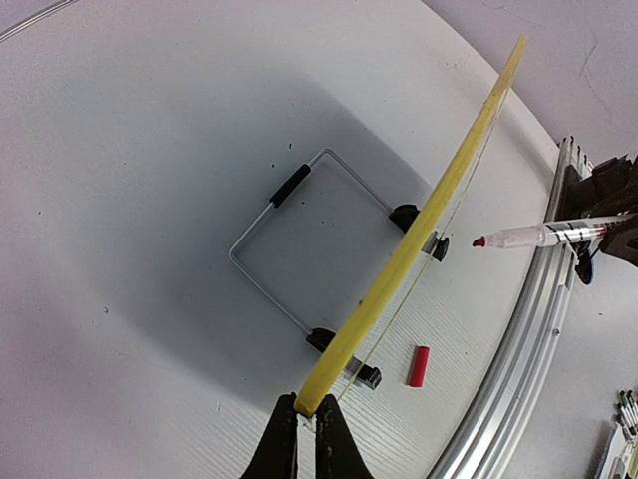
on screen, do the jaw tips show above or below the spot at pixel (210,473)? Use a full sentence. The jaw tips appear above the spot at pixel (210,473) in the 2D image.
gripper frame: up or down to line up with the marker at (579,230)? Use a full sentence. In the end effector's frame, pointing straight at the marker at (579,230) requires the gripper to move up.
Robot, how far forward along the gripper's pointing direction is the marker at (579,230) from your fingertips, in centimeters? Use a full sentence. The remaining forward travel before the fingers are even with the marker at (579,230) is 4.4 cm.
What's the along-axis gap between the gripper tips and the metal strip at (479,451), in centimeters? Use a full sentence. To be level with the metal strip at (479,451), the gripper must still advance 9.7 cm.
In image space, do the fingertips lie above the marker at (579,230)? No.
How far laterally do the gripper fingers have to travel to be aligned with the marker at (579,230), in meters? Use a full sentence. The lateral shift required before the jaws line up with the marker at (579,230) is 0.117 m right.
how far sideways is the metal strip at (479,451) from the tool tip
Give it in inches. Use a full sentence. To be in line with the metal strip at (479,451), the fingertips should slide 7.4 in right.
